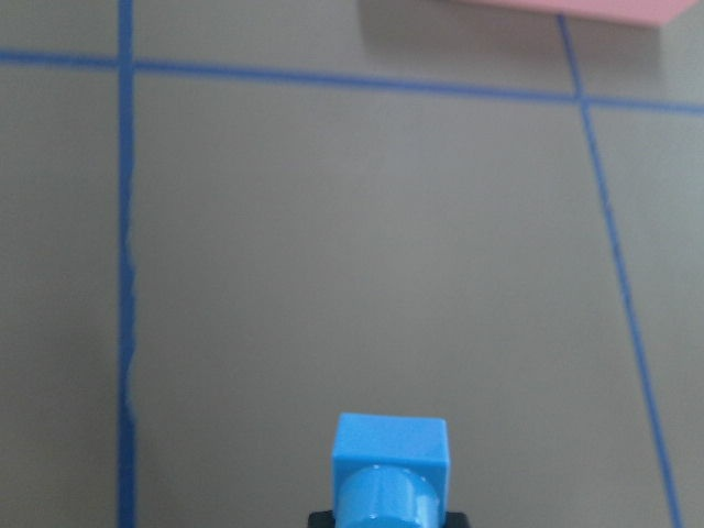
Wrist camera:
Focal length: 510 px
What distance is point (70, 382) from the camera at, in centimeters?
~30.3 cm

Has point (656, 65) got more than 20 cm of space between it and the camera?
Yes

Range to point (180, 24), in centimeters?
~37.9 cm

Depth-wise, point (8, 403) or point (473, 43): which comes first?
Point (8, 403)

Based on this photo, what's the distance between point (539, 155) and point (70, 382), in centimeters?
~39.7 cm

